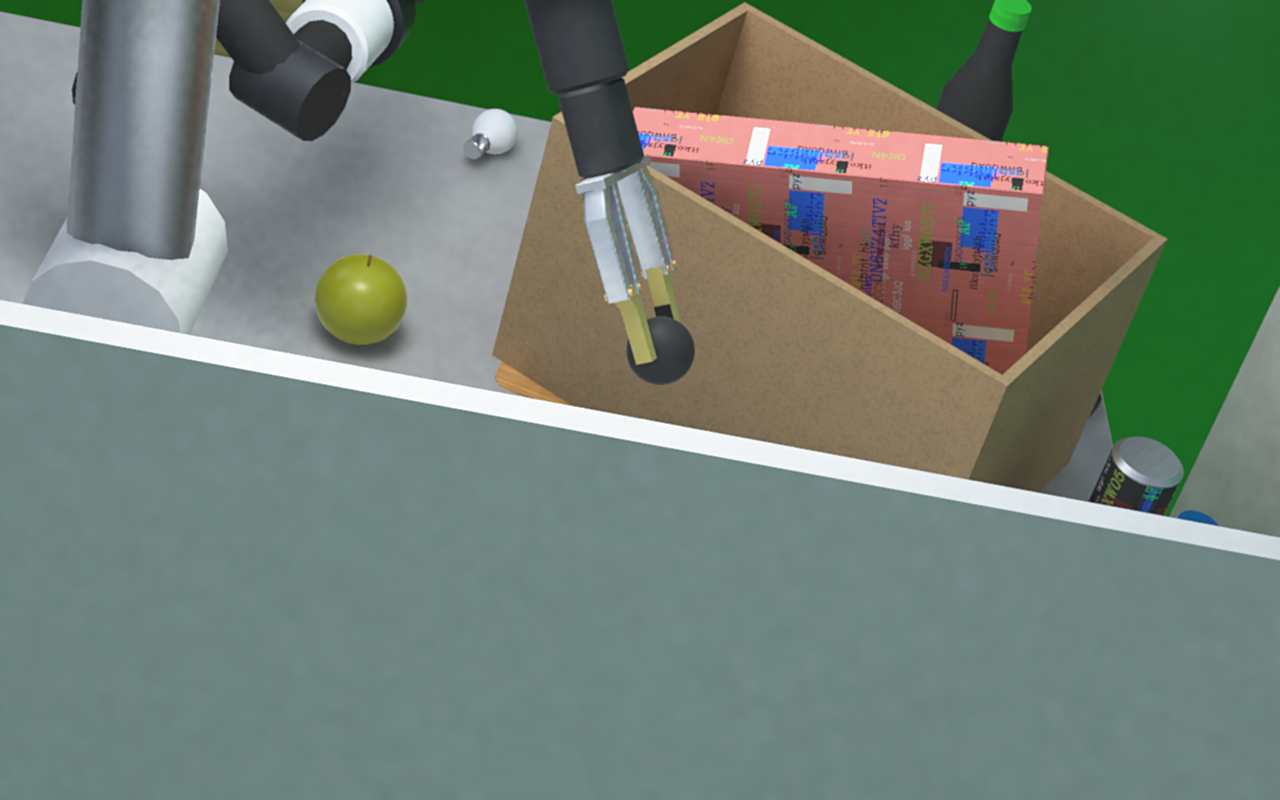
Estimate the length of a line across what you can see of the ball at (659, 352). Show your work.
True size ≈ 4.2 cm
Endpoints: (637, 375), (685, 327)
Size in pixels = √((685 - 637)² + (375 - 327)²) = 68 px
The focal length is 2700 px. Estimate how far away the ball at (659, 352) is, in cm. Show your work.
Depth = focal length · true size / size in pixels = 2700 · 4.2 / 68 = 166.8 cm
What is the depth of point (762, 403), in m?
1.917
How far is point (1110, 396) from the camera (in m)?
3.442
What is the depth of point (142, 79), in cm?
156.9
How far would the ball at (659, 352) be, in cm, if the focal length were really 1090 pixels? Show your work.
Depth = focal length · true size / size in pixels = 1090 · 4.2 / 68 = 67.3 cm
